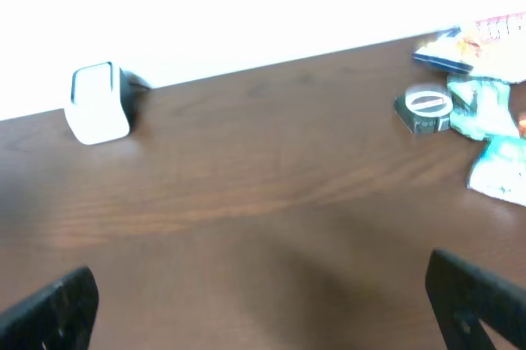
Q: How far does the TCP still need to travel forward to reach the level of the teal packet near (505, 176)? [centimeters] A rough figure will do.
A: Around 22 centimeters forward.
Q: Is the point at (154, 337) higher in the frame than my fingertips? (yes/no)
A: No.
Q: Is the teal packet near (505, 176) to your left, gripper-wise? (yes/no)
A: No
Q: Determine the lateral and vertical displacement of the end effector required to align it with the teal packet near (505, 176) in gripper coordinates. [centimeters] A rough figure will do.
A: Move 26 centimeters right and 7 centimeters down.
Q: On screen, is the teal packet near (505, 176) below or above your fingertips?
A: In the picture, the teal packet near (505, 176) is above the fingertips.
